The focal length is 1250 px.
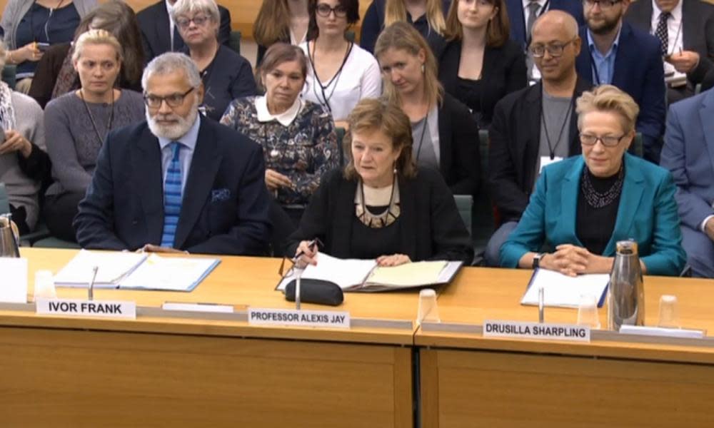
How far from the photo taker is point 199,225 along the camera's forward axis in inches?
178

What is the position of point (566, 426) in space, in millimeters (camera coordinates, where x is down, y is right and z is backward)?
(554, 547, -3268)

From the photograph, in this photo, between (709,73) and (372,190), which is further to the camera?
(709,73)

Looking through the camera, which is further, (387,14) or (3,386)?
(387,14)

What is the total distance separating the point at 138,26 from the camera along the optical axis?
6121 millimetres

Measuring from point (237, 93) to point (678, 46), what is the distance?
85.9 inches

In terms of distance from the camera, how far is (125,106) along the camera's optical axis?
18.0ft

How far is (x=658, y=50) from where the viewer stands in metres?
5.56

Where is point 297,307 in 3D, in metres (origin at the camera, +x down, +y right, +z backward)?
(0.26, -0.17, -3.51)

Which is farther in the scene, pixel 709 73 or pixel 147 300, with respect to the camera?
pixel 709 73

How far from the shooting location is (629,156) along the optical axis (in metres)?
4.29

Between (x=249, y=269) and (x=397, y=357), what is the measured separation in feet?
2.75

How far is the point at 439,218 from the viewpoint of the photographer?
14.0 feet

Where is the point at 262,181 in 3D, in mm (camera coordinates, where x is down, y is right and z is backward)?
(-120, -349, -4621)

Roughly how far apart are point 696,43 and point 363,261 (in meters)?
2.88

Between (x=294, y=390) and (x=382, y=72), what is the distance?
7.26 ft

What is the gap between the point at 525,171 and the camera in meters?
5.19

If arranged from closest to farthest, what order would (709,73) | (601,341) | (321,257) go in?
(601,341)
(321,257)
(709,73)

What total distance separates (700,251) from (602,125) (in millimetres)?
806

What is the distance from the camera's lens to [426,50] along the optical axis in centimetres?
526

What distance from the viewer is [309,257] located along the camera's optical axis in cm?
399

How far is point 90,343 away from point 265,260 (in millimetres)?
791

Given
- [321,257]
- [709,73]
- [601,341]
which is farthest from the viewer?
[709,73]
